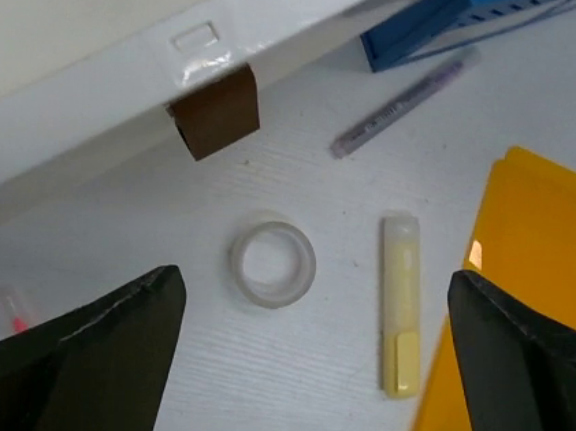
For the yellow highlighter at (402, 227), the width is 2.3 centimeters.
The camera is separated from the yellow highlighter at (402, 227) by 34.6 centimeters.
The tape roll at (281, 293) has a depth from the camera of 33.0 centimeters.
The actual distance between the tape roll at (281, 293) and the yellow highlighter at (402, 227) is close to 8.8 centimeters.
